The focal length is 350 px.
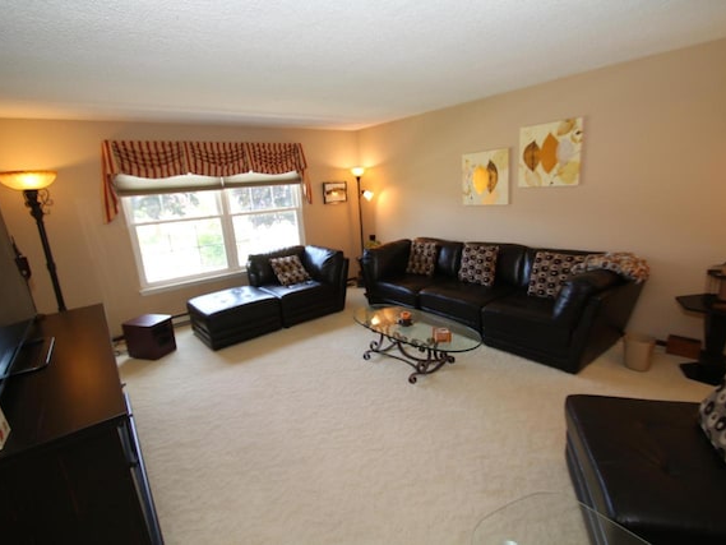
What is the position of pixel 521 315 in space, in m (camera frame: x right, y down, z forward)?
(1.35, 0.37, 2.94)

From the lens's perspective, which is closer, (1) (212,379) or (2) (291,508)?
(2) (291,508)

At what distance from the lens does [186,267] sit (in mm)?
4427

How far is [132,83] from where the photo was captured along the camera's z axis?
2.51 metres

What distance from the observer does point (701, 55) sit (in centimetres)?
255

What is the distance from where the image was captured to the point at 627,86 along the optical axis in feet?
9.51

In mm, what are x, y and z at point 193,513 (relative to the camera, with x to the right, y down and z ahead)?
(-869, 1236, 1776)

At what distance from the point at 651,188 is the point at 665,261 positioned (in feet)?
2.05

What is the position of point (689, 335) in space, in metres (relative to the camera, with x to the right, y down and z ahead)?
(2.75, 0.53, 2.91)

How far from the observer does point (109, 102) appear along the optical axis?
2.95 metres

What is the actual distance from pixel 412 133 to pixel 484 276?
227 cm

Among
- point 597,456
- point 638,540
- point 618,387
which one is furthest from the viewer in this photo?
point 618,387

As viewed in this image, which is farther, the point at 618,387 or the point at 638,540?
the point at 618,387

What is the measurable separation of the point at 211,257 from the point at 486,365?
361cm

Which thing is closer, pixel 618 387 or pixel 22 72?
pixel 22 72

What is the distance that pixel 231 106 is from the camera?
3413 mm

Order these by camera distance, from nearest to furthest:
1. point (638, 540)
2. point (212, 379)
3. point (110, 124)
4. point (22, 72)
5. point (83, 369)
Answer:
point (638, 540) < point (83, 369) < point (22, 72) < point (212, 379) < point (110, 124)

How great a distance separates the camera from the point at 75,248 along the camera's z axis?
3639 mm

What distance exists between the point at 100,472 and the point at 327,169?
4.74 m

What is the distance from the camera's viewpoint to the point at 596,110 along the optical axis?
3.09 meters

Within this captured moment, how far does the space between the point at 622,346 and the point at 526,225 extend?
147cm

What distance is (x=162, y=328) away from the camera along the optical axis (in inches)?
137

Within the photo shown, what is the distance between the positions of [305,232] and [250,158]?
130cm
